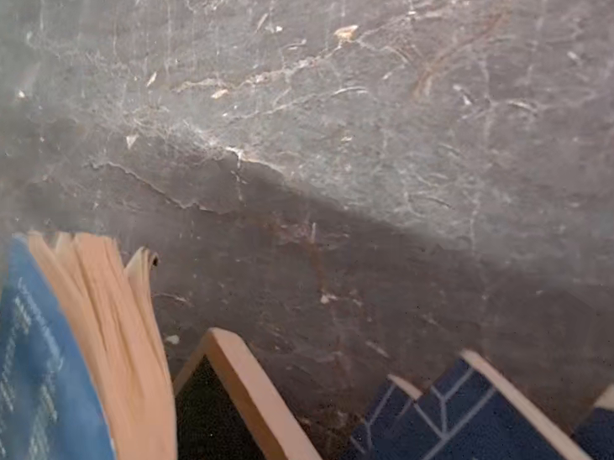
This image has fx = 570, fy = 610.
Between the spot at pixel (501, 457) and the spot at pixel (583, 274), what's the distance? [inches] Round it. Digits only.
2
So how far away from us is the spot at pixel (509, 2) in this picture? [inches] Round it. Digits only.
7
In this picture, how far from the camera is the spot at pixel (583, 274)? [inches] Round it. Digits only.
6
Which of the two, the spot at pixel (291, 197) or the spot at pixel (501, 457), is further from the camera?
spot at pixel (291, 197)
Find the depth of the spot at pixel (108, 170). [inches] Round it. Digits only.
9
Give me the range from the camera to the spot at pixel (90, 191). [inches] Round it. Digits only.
9
